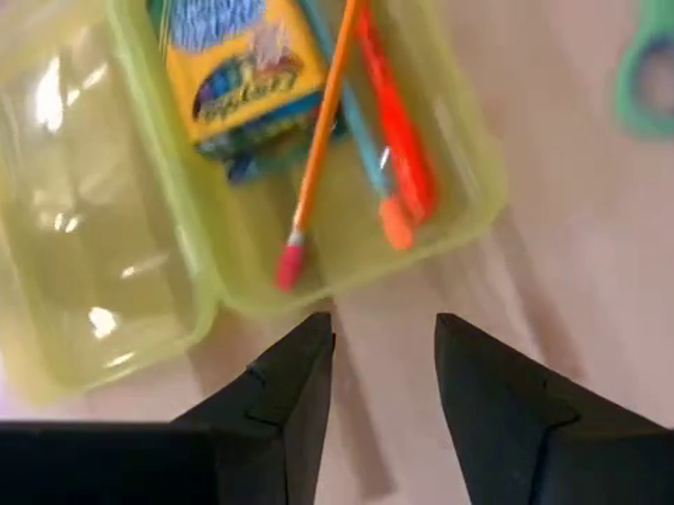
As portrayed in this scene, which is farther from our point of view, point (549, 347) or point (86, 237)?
point (86, 237)

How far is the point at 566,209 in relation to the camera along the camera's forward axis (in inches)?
8.27

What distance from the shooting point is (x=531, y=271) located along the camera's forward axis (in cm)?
21.0

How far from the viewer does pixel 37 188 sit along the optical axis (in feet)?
0.892

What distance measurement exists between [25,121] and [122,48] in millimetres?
75

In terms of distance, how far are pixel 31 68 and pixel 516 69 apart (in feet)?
0.924

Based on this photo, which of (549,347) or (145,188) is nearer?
(549,347)

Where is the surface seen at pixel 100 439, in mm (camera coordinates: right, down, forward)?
(-18, 14, 35)

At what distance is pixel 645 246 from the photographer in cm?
20.1

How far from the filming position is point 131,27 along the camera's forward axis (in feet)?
0.885

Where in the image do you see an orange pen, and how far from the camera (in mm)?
(392, 133), 221 mm

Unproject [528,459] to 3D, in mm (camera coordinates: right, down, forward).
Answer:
(27, 29, 63)

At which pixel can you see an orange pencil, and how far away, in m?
(318, 140), 0.218 m

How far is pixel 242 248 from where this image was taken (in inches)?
9.52

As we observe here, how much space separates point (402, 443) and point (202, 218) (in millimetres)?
155

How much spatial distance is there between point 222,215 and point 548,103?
174mm

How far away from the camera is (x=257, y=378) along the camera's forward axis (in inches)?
2.81

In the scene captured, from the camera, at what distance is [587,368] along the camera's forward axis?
0.202 metres
